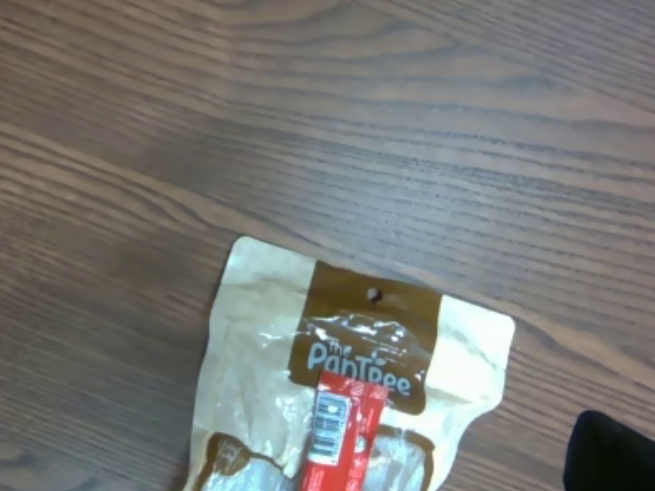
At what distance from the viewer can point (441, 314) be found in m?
0.291

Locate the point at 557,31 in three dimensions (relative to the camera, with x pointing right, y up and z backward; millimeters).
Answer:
(120, 113, -301)

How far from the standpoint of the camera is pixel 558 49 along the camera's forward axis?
0.301 m

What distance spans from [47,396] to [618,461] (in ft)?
0.907

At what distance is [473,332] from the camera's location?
295 mm

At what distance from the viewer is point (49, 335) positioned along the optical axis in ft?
0.902

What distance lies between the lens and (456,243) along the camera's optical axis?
0.297 m

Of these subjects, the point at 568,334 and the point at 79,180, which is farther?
the point at 568,334

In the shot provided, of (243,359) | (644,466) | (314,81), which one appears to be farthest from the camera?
(314,81)

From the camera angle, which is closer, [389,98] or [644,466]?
[644,466]

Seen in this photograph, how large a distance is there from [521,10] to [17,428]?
1.144ft

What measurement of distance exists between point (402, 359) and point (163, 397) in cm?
12.7

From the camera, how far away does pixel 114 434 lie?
0.280 meters

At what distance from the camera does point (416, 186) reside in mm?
294

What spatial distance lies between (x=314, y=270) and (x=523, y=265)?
11.2 centimetres

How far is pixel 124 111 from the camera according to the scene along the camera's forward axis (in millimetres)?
277

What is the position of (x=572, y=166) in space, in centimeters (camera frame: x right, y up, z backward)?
(12.9, 4.2, -30.3)

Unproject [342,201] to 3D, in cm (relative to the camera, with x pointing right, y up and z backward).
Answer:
(0.7, 2.3, -29.0)

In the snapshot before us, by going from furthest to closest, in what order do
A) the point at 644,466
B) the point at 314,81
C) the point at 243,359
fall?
the point at 314,81, the point at 243,359, the point at 644,466

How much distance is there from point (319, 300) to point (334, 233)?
37 millimetres

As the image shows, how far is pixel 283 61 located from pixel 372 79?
4.8cm

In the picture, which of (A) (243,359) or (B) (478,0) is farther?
(B) (478,0)

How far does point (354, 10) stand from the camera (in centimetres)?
28.9
